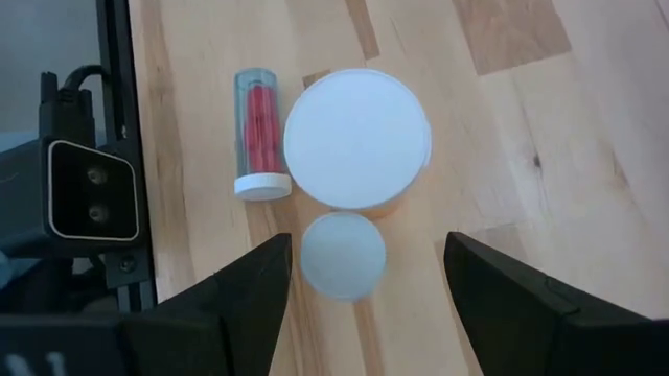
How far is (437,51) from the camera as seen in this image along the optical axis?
6.89 inches

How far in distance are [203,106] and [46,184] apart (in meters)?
0.084

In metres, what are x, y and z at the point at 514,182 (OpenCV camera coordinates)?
(0.082, -0.003, 0.157)

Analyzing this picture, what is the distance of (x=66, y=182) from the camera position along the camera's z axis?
0.142m

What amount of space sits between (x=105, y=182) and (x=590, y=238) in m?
0.222

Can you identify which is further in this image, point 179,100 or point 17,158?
point 179,100

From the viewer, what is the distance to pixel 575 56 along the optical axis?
162 mm

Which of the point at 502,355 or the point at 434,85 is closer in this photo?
the point at 502,355

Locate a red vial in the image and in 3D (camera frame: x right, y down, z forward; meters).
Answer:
(258, 130), at (-0.039, -0.029, 0.166)

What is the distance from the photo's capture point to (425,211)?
0.162 meters

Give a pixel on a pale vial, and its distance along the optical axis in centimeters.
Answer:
[342, 256], 11.1 centimeters

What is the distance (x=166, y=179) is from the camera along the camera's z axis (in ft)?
0.617

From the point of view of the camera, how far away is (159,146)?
0.632 feet

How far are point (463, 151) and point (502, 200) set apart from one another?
0.093ft

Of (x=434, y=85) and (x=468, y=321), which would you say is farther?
(x=434, y=85)

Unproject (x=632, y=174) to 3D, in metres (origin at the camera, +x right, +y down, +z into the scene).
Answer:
(0.130, -0.006, 0.149)

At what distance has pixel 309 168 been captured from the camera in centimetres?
10.5

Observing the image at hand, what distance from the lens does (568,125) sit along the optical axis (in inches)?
6.21

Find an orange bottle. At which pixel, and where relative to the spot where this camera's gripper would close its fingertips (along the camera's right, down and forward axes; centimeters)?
[358,141], offset (-0.5, -3.3, -0.5)

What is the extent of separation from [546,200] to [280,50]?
0.155 metres
